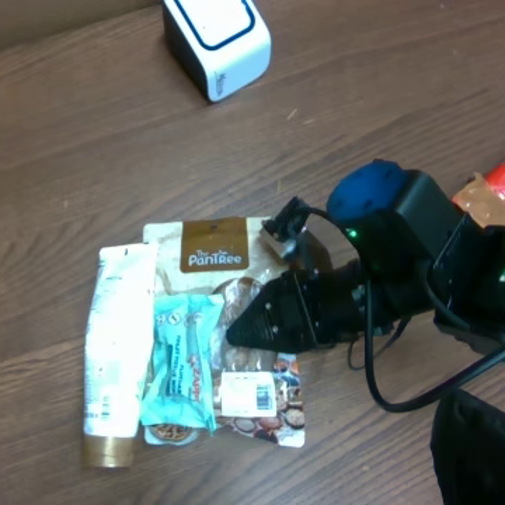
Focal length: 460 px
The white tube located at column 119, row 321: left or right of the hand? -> Left
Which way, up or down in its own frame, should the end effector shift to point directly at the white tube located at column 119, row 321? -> Down
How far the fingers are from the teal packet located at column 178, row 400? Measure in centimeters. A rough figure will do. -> 34 centimeters
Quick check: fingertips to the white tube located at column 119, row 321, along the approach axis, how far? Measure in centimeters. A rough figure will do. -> 30 centimeters
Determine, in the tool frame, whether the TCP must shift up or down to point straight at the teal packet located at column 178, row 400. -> Down
